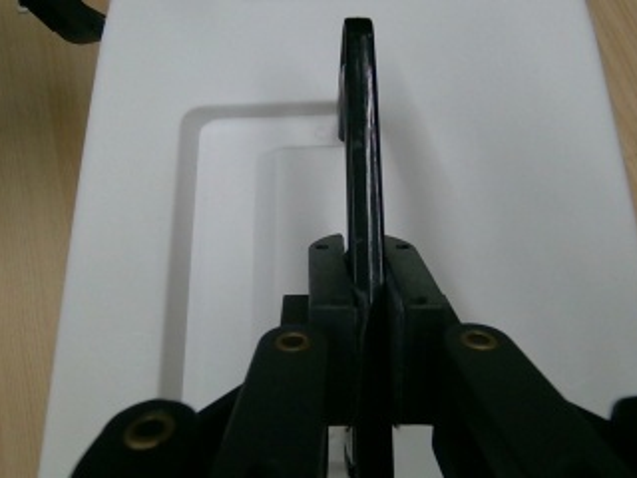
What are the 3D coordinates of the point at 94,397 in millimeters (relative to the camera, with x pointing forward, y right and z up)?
(124, -64, -45)

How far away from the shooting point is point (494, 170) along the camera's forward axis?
14.1 cm

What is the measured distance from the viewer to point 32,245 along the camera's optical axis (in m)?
0.30

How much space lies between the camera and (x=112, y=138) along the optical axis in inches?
6.34

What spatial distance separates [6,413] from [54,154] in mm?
175

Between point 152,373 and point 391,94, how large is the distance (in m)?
0.12

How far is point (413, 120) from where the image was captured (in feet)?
0.50

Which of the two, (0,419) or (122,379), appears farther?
(0,419)

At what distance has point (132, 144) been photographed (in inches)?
6.31

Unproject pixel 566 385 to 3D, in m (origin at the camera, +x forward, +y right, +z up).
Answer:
(0.112, 0.065, -0.038)

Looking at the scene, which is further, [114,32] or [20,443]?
[20,443]

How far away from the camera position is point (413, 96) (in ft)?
0.51

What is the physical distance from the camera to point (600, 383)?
11.0 cm

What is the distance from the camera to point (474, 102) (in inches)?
5.92

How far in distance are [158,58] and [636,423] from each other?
0.589ft

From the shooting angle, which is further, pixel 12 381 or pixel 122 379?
pixel 12 381

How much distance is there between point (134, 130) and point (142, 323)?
0.242 ft

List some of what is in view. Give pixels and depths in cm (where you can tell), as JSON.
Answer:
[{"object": "handle bar", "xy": [357, 120]}, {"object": "lid", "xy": [498, 150], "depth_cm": 14.3}]
